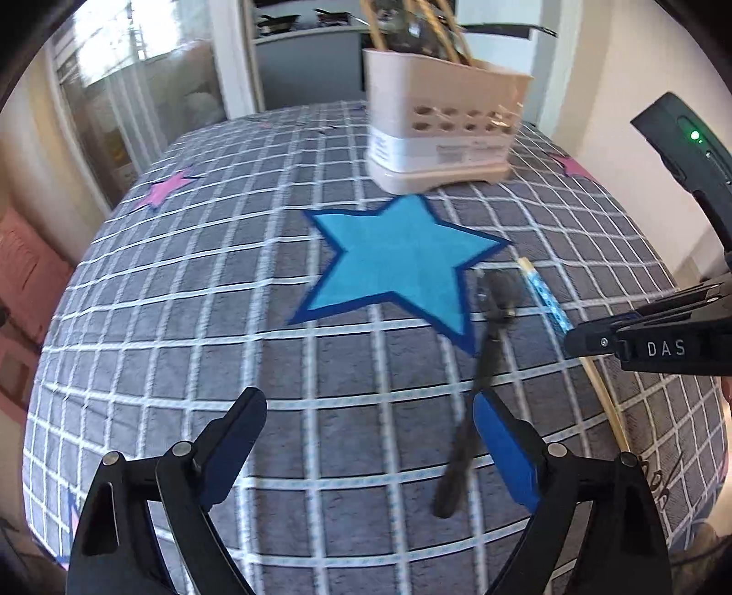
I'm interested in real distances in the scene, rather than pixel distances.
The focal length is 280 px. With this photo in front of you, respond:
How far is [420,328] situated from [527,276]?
0.099 meters

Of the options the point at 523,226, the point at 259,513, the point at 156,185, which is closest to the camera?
the point at 259,513

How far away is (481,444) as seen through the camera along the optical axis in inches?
5.04

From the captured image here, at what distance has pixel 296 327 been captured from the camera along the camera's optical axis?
168mm

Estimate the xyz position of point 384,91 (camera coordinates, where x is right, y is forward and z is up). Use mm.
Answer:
(12, 171, 174)

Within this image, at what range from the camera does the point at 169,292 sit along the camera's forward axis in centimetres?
18.6

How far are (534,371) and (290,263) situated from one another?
179mm

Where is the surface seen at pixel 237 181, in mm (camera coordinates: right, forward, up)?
(-150, 273, 150)

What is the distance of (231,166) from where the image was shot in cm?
29.9

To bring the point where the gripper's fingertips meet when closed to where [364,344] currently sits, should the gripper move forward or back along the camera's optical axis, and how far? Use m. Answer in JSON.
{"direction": "forward", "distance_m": 0.030}

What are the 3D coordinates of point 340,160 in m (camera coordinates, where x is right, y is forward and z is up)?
(-0.032, 0.285, 0.172)

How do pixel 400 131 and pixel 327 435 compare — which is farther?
pixel 400 131

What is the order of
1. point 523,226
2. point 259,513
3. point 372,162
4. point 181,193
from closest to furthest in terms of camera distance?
point 259,513 < point 523,226 < point 372,162 < point 181,193

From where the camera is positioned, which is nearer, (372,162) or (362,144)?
(372,162)

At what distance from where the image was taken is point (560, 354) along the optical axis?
6.07 inches

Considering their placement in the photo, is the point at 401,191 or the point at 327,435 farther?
the point at 401,191

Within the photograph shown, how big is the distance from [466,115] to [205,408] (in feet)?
0.953

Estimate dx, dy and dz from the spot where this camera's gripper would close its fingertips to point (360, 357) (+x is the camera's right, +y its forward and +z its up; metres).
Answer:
(-0.005, 0.026, 0.010)

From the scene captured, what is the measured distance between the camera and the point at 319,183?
257mm

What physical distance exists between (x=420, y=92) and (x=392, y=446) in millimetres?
237

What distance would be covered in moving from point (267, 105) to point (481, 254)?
6.912ft

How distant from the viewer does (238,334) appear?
0.165 m

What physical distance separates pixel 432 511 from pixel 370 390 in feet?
0.237

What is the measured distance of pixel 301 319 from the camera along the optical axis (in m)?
0.171

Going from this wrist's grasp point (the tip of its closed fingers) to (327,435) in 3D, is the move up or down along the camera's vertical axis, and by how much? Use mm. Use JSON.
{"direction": "down", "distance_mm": 27}

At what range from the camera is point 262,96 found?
47.6 cm

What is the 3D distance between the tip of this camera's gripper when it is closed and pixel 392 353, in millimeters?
33
